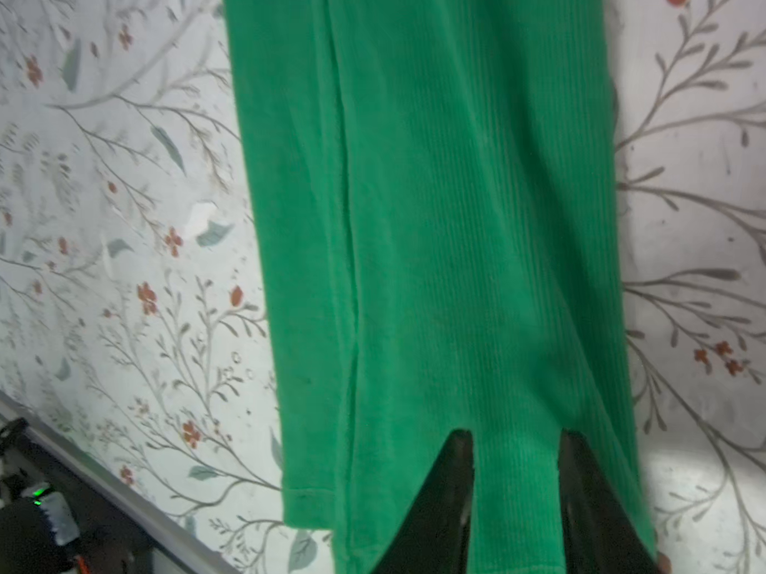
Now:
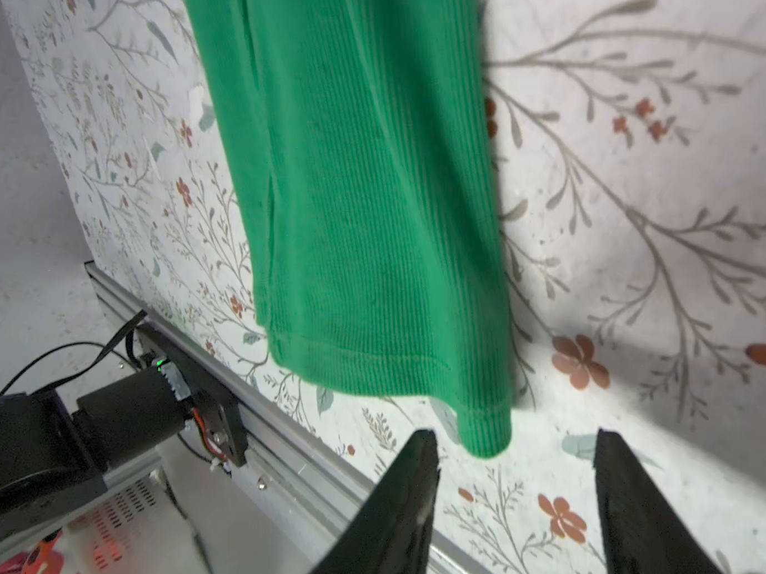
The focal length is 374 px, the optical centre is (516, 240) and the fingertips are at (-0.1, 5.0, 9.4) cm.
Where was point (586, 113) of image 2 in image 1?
[670, 339]
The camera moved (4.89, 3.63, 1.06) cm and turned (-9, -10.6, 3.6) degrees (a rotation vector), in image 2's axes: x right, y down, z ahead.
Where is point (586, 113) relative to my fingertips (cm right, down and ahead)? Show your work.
In image 1: (670, 339)
Lens distortion: small
With the camera's turn undone = (670, 339) rotated by (9, 10.6, -3.6) degrees = (757, 272)
Shift in x = 757 - 586 = 171 px
Pixels from centre = 757 - 516 = 241 px
Depth = (focal length × move right - pixels from centre × move ahead) / shift = (374 × 4.89 - 241 × 1.06) / 171 = (1828.86 - 255.46) / 171 = 1573.4 / 171 = 9.2 cm
Right of the camera ≈ 1.7 cm
Down from the camera ≈ -2.9 cm
From the fingertips = (right, down, depth) - fingertips = (1.7, -2.9, 9.2) - (-0.1, 5.0, 9.4) = (1.8, -7.9, -0.2) cm
Between the fingers? no
